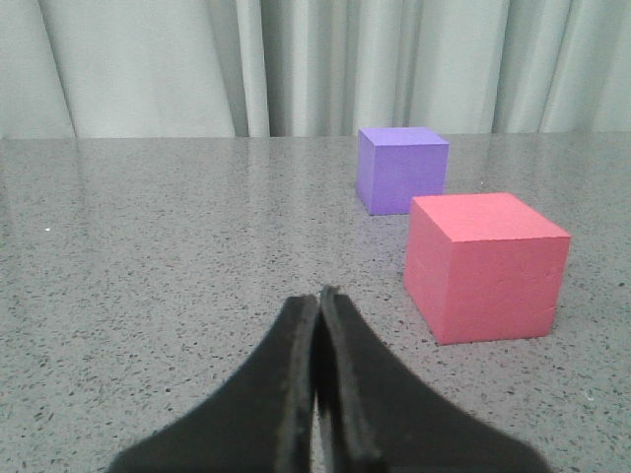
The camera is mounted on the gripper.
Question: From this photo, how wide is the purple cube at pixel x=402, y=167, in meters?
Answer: ~0.078 meters

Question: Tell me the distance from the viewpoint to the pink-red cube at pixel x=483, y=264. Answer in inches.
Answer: ~9.1 inches

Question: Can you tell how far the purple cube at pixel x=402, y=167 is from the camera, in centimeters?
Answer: ~38.5 centimeters

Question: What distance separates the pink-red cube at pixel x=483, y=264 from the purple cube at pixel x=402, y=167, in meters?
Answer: ~0.167 meters

